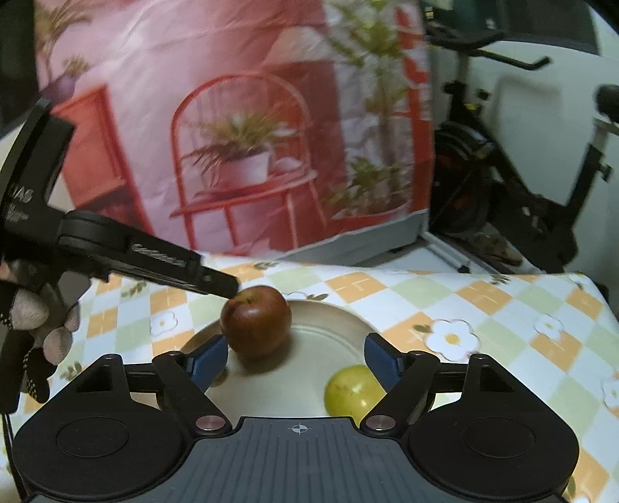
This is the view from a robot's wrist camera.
Depth check: is the surface at (245, 255) in front of the yellow-green fruit at (350, 389) from the camera's point of view?
Nope
The beige plate at (333, 332) is how far from the camera? Report lengths in cm. Just the number.
26.4
depth from camera for the surface at (421, 341)
Report lengths in cm. Just the number.
24.9
